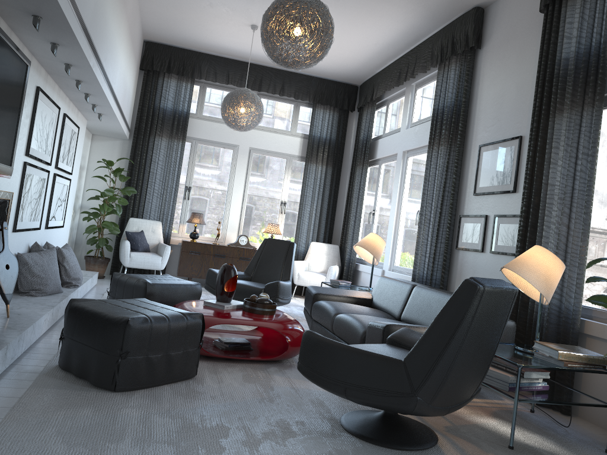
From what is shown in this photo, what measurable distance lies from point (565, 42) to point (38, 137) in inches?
157

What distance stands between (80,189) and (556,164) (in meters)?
5.79

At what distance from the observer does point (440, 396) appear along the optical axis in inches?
88.0

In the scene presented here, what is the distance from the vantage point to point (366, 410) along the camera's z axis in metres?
2.76

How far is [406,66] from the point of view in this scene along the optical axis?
20.8ft

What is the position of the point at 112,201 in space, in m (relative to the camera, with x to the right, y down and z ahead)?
(-2.37, -0.06, 6.52)

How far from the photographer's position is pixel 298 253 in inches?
308

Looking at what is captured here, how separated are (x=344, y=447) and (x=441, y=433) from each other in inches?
24.3

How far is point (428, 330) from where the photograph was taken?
7.23 ft

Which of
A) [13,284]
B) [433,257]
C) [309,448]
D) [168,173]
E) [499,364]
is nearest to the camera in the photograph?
[309,448]

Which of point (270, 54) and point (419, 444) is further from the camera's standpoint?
point (270, 54)

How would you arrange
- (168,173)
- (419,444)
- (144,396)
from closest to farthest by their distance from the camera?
(419,444) < (144,396) < (168,173)

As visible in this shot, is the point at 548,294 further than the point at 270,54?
No

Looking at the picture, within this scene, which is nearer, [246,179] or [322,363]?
[322,363]

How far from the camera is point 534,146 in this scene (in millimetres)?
3905

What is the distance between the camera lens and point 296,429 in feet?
7.88

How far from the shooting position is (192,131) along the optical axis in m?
7.59

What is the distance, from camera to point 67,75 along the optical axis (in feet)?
13.5

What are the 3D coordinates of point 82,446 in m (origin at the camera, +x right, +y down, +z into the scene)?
(-0.83, 0.90, 1.97)

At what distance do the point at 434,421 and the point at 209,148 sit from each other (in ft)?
18.5

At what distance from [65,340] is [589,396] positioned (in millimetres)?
2848

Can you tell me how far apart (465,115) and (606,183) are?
1814 mm

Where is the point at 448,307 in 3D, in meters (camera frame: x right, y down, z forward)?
(0.60, 0.42, 2.18)
